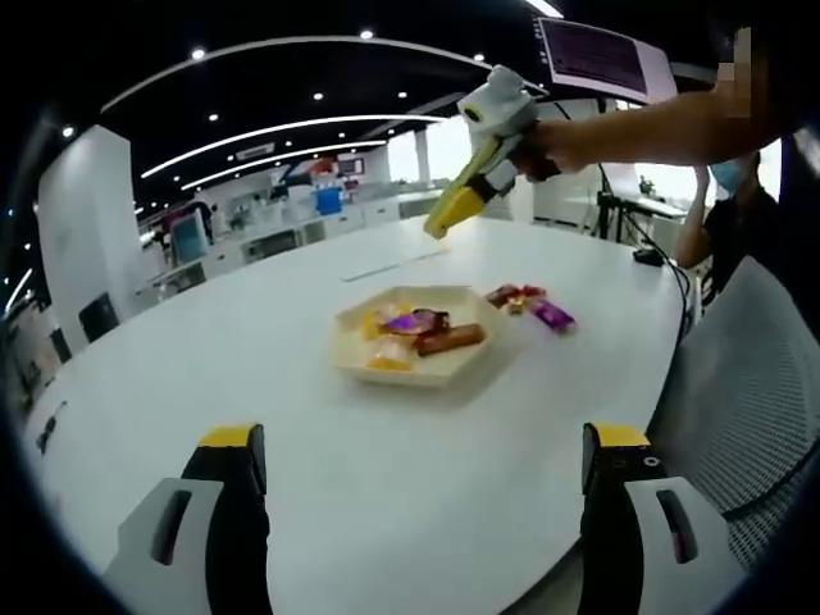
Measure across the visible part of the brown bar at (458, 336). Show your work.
Physical size ≈ 8.4 cm
Edge pixels: (414, 347), (483, 331)
Apparent size = √((483 − 414)² + (347 − 331)²) = 71 px
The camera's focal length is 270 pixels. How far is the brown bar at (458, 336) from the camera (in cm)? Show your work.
Depth = focal length × physical size / apparent size = 270 × 8.4 / 71 = 31.9 cm
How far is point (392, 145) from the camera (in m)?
5.70
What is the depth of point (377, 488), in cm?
17.2
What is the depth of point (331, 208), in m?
2.39
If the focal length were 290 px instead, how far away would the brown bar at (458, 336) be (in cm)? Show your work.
Depth = focal length × physical size / apparent size = 290 × 8.4 / 71 = 34.3 cm
